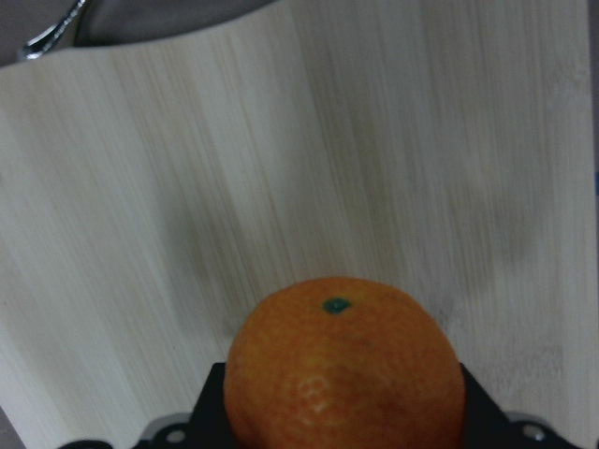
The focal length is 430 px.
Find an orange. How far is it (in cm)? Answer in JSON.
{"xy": [340, 364], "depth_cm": 10.8}
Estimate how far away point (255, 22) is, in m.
0.13
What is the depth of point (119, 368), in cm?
16.9
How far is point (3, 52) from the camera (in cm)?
13.8
